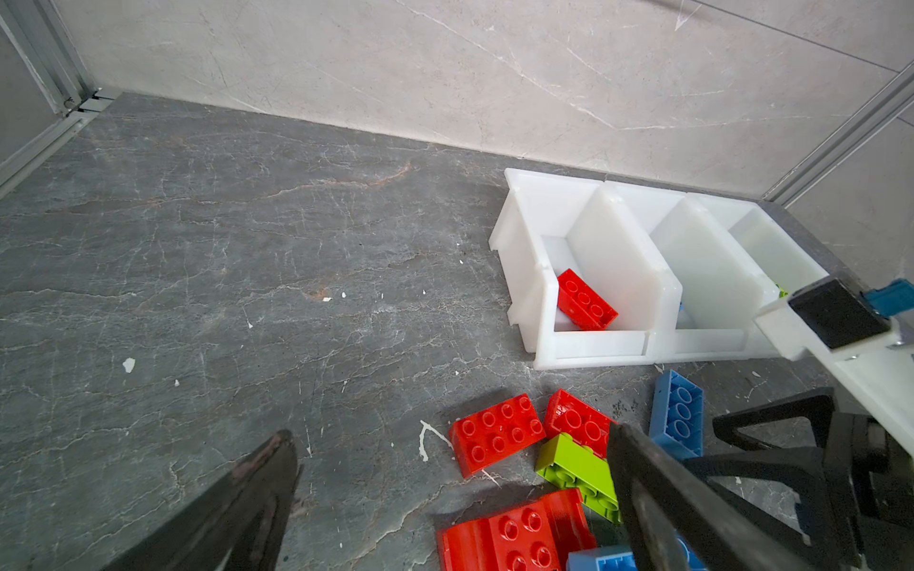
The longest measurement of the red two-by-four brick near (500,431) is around 0.066 m.
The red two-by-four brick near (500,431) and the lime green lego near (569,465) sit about 0.048 m from each other.
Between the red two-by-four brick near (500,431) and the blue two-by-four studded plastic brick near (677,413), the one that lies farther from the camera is the blue two-by-four studded plastic brick.
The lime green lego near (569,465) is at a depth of 0.210 m.
